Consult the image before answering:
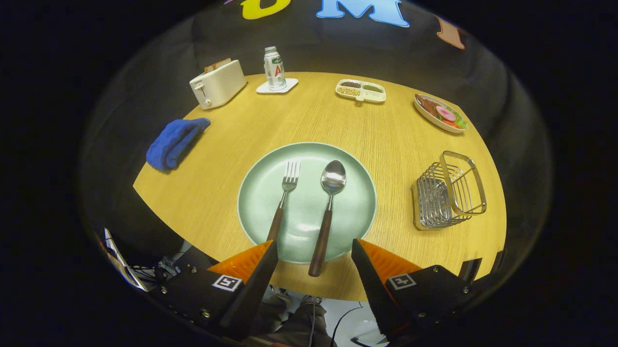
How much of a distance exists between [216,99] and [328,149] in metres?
0.468

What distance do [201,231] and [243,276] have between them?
229 mm

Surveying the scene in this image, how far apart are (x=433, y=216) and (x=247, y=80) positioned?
35.95 inches

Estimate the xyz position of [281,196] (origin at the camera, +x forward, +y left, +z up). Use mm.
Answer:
(257, 46, -43)

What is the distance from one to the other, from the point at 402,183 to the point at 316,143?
0.574 ft

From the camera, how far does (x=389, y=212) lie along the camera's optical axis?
22.6 centimetres

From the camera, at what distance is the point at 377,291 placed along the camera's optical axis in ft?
0.219

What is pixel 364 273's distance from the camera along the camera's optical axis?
0.097 metres

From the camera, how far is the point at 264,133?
1.191ft

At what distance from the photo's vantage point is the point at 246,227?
0.681ft

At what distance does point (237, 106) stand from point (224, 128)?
0.454 ft

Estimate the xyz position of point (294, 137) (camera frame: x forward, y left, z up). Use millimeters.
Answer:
(342, 31, 90)

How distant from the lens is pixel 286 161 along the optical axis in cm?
29.3

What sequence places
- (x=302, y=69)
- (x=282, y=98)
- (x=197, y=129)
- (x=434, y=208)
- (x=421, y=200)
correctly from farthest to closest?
(x=302, y=69)
(x=282, y=98)
(x=197, y=129)
(x=421, y=200)
(x=434, y=208)

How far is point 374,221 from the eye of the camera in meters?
0.220

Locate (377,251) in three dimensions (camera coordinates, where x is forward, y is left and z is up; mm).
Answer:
(113, -59, -76)

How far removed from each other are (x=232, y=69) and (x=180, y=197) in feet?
1.757

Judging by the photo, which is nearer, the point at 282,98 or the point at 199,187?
the point at 199,187

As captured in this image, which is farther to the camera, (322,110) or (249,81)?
(249,81)

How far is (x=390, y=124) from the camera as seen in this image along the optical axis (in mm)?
346

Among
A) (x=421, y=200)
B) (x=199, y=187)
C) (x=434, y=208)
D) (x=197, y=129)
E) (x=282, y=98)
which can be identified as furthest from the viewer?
(x=282, y=98)

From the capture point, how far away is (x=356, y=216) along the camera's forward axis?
0.727 feet

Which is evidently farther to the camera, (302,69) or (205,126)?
(302,69)
